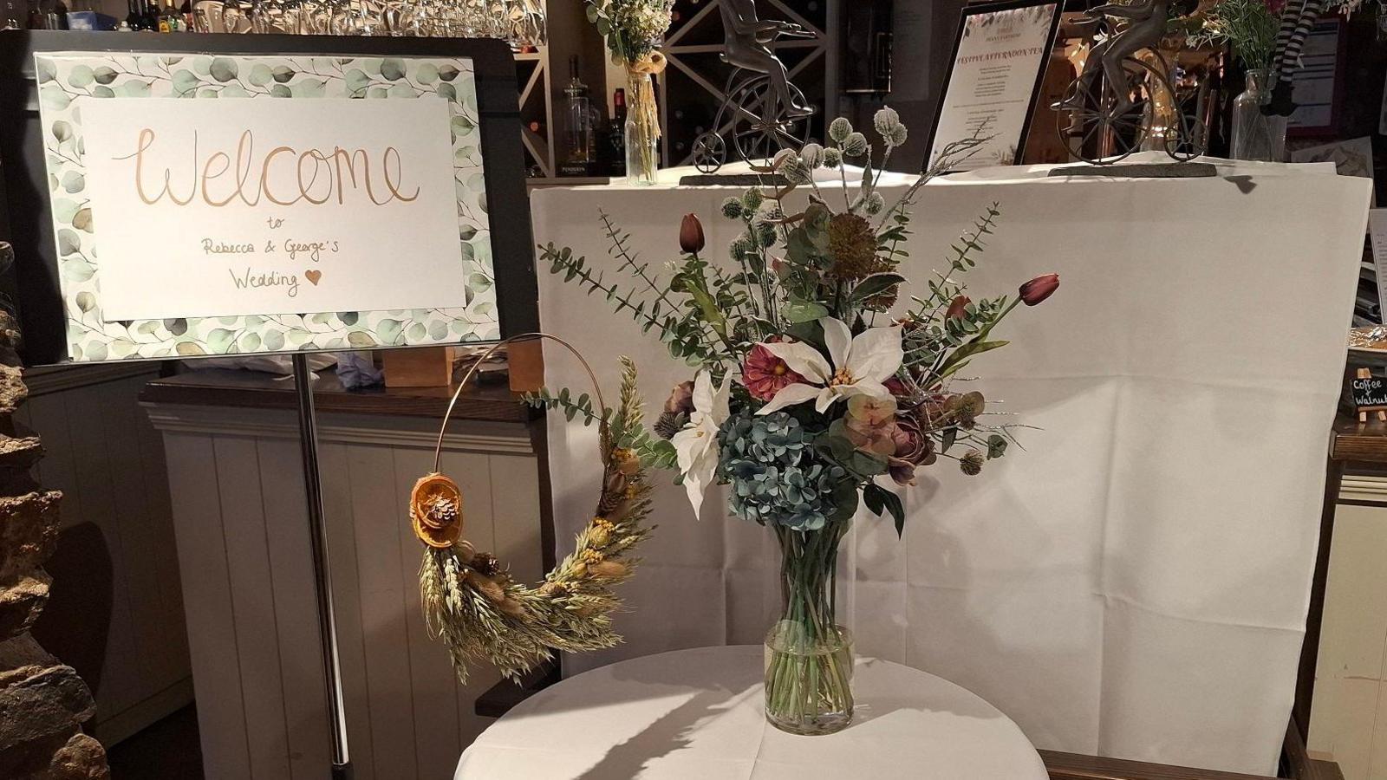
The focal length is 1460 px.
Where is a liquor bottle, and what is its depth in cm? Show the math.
Pixel: (577, 125)
Edge pixels: (575, 55), (579, 175)
Span in pixels = √((579 - 575)² + (175 - 55)²) = 120 px
Real span ≈ 31.9 cm
Depth = focal length · real span / span in pixels = 1460 · 31.9 / 120 = 388.1 cm
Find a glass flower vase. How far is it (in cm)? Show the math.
Pixel: (808, 640)
Edge pixels: (808, 532), (808, 734)
Span in pixels = 734 - 532 = 202 px
Real span ≈ 23.6 cm
Depth = focal length · real span / span in pixels = 1460 · 23.6 / 202 = 170.6 cm
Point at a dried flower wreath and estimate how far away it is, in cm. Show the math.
Pixel: (568, 588)
Edge pixels: (454, 666), (640, 400)
Span in pixels = √((640 - 454)² + (666 - 400)²) = 325 px
Real span ≈ 36.7 cm
Depth = focal length · real span / span in pixels = 1460 · 36.7 / 325 = 164.9 cm
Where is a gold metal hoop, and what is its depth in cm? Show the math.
Pixel: (492, 351)
Edge pixels: (448, 401), (591, 368)
Span in pixels = √((591 - 448)² + (401 - 368)²) = 147 px
Real span ≈ 17.3 cm
Depth = focal length · real span / span in pixels = 1460 · 17.3 / 147 = 171.8 cm
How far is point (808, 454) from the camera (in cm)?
158.0
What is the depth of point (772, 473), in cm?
155.5
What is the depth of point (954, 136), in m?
2.022
